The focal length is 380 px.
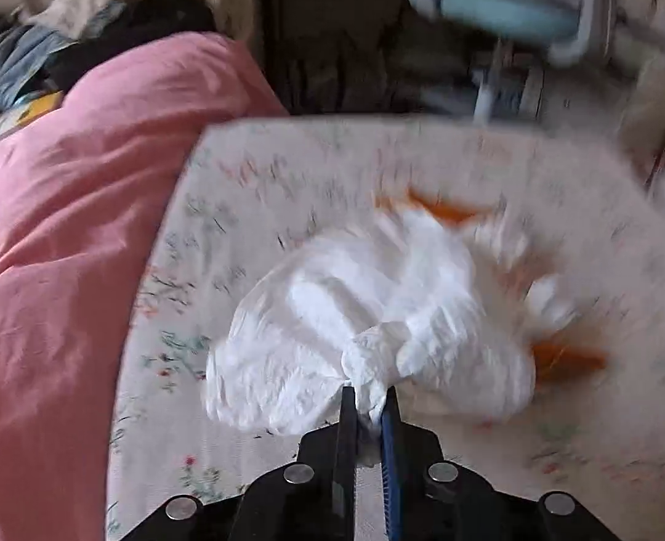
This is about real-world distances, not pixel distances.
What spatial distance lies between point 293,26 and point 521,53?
2.947 feet

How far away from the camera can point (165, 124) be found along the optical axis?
34.0 cm

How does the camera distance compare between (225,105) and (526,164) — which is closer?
(526,164)

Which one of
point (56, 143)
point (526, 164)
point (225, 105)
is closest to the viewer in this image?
point (56, 143)

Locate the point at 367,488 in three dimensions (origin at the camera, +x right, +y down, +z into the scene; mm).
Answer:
(15, 101, 156)

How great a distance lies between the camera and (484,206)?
295mm

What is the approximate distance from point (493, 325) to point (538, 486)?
10.0cm

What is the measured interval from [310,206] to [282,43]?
1.321 m

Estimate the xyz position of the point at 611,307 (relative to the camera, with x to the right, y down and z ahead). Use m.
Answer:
(0.207, 0.023, 0.227)

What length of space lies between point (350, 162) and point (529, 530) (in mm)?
307

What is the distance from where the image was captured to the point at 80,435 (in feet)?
0.524

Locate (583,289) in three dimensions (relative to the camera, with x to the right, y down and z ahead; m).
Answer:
(0.186, 0.011, 0.238)

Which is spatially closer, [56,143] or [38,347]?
[38,347]

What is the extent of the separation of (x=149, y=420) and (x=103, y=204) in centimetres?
17.6

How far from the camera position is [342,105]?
1.262 meters

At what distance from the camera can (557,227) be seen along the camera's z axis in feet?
0.926

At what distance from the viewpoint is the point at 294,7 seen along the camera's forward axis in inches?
48.77

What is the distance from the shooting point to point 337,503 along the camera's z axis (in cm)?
6.7

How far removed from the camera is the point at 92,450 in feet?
0.522

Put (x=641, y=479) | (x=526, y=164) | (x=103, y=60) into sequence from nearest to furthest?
(x=641, y=479) → (x=526, y=164) → (x=103, y=60)

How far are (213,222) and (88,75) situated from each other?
1.477 feet

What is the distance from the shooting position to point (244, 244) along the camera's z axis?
260 mm

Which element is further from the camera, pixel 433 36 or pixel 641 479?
pixel 433 36
